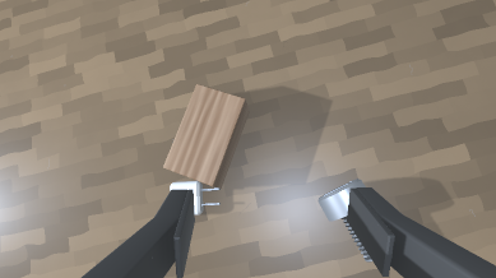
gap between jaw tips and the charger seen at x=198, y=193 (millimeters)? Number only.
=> 151
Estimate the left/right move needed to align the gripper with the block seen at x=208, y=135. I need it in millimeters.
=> 36 left
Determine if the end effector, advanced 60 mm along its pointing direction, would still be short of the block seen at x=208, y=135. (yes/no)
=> yes
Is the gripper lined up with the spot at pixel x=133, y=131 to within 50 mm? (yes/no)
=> no
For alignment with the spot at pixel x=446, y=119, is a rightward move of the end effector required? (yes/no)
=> yes
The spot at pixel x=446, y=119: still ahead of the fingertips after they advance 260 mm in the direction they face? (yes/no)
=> no
